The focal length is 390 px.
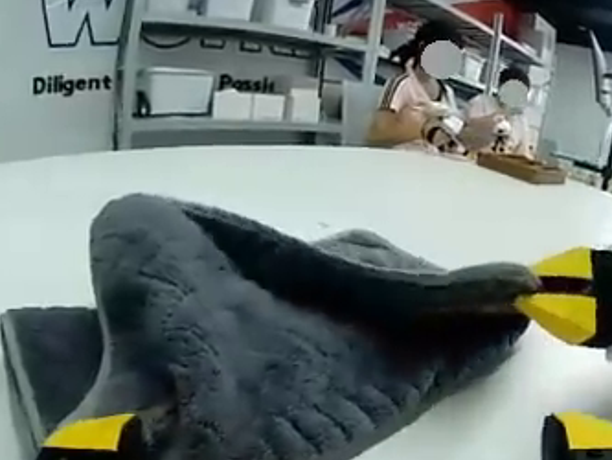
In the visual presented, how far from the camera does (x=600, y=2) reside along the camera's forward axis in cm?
308.9

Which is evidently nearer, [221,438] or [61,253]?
[221,438]

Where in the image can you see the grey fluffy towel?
[276, 343]

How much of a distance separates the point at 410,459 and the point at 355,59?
3326 mm

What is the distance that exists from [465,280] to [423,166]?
35.96 inches

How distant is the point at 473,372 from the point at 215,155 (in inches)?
29.12

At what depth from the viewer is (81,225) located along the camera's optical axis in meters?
0.404

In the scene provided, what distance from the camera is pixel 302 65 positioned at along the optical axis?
289.4cm

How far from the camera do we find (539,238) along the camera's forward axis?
551 millimetres

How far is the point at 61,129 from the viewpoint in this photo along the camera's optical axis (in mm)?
2071

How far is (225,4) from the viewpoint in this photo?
5.907 ft

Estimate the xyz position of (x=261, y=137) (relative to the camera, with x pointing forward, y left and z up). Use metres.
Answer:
(2.870, 0.338, 0.700)

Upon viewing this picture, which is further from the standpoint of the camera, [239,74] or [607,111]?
[239,74]

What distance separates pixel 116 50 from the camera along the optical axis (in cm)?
209.7

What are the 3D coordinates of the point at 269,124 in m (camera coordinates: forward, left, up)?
(2.387, 0.237, 0.666)

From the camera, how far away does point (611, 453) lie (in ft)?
0.195

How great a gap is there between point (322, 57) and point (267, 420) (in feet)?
10.225
